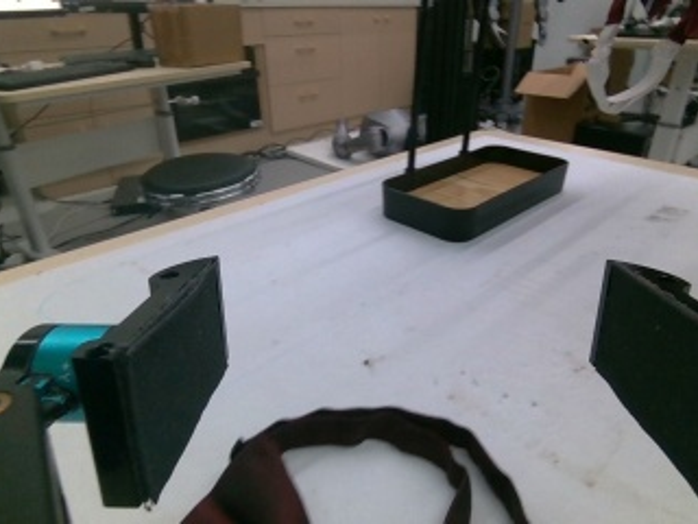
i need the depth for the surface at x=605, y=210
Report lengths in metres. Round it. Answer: 0.44 m
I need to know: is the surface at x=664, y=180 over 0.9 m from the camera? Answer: no
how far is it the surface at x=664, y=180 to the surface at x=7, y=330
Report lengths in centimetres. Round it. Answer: 62 cm
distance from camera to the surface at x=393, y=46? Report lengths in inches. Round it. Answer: 126 in
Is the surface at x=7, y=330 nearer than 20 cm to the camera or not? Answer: no
